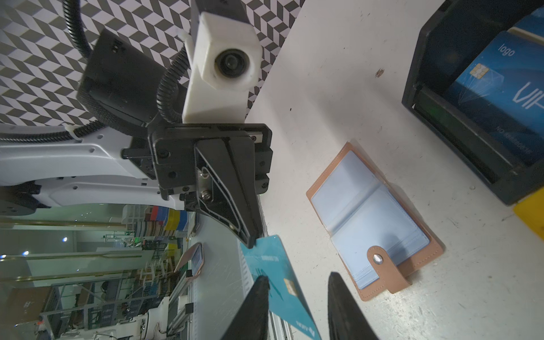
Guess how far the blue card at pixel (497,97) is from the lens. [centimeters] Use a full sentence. Along the camera's viewing axis, the blue card at pixel (497,97) is 14.7 cm out.
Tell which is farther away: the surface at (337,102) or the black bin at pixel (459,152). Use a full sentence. Of the surface at (337,102) and the black bin at pixel (459,152), the one sitting further away is the surface at (337,102).
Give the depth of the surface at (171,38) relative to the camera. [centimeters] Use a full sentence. The z-distance from the camera to the surface at (171,38) is 46.6 cm.
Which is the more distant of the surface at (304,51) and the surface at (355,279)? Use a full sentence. Comparing the surface at (355,279) and the surface at (304,51), the more distant object is the surface at (304,51).
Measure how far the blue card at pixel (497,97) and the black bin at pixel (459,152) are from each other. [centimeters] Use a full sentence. The distance separating the blue card at pixel (497,97) and the black bin at pixel (459,152) is roughly 5.0 cm.
